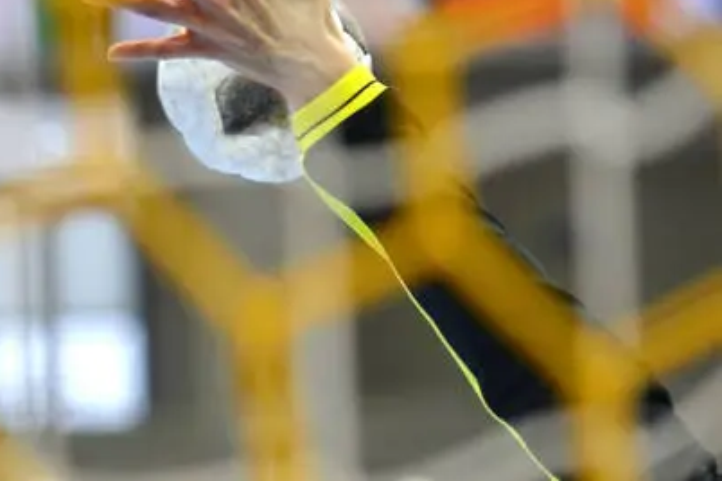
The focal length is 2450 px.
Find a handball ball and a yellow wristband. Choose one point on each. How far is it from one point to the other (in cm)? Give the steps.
Handball ball: pixel (234, 119), depth ≈ 187.0 cm
Yellow wristband: pixel (334, 106), depth ≈ 177.8 cm
Offset in the image plane ≈ 7.1 cm
Depth offset = 187.0 − 177.8 = 9.2 cm
Straight-line distance = √(offset in the image plane² + depth offset²) = √(7.1² + 9.2²) = 11.6 cm
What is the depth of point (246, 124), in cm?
186.9
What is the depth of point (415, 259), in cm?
208.1
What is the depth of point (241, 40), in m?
1.767
